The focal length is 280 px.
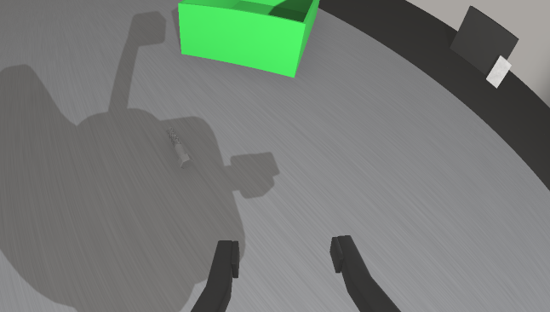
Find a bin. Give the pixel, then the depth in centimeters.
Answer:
(248,28), 25.6 centimeters

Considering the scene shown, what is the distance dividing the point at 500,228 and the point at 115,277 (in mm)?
321

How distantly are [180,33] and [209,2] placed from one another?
73 mm

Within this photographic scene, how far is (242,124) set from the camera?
232mm

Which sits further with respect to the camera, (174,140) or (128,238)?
(174,140)

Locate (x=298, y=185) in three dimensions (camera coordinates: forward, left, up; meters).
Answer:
(0.201, -0.017, -0.021)

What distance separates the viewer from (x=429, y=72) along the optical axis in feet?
7.016

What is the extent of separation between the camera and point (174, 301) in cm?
13.6

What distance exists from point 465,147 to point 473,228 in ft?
0.346

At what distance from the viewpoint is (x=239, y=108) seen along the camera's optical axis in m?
0.245

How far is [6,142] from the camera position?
0.596 ft

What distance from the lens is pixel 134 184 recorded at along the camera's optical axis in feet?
0.593

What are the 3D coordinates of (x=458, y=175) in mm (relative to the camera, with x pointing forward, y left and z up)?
(235, -182, -17)

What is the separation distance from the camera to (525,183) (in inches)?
9.78

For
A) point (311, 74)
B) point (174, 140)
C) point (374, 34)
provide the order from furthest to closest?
point (374, 34) → point (311, 74) → point (174, 140)

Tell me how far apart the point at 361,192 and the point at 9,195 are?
0.287 metres

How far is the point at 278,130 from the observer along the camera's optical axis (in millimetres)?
234

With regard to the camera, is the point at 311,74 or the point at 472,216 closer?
the point at 472,216
